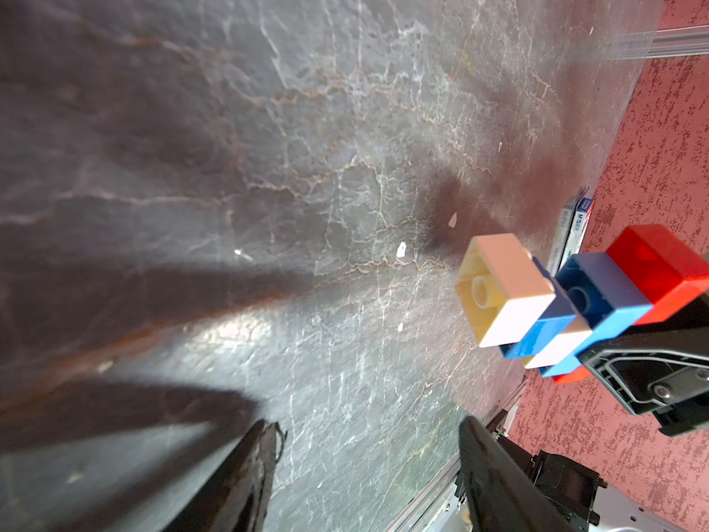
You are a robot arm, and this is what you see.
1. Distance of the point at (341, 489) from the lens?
Around 16.6 cm.
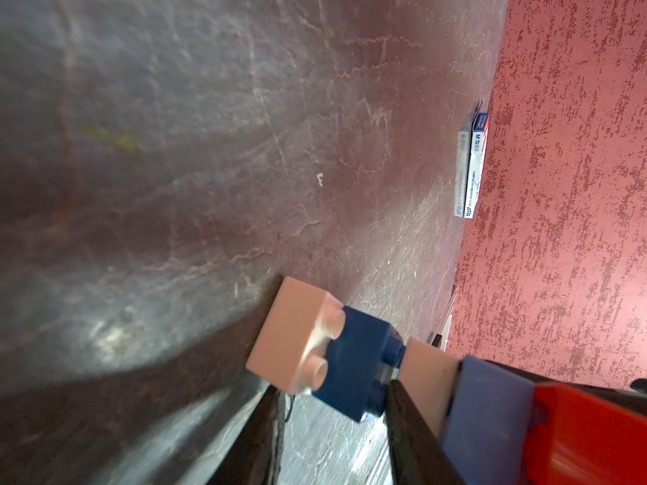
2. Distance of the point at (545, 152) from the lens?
Around 55.4 cm.
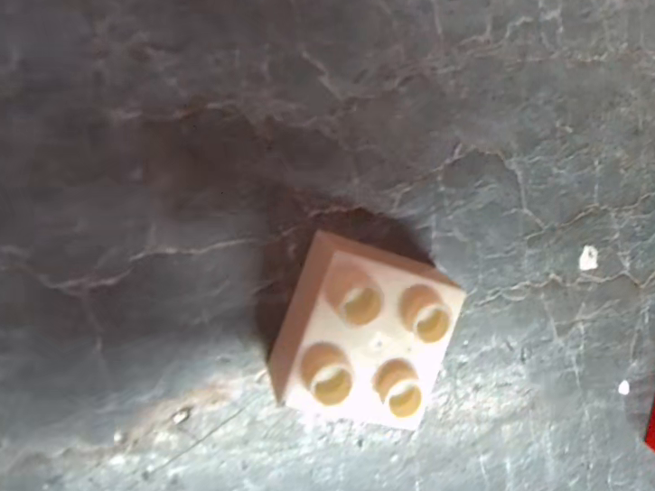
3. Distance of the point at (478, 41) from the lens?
Around 14.2 cm.
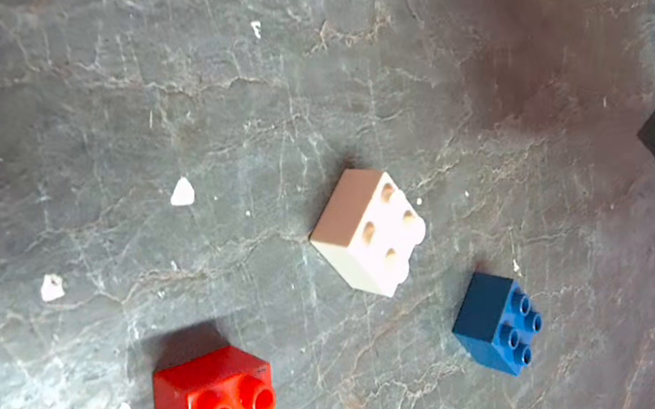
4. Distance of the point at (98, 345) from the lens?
Around 15.6 cm.
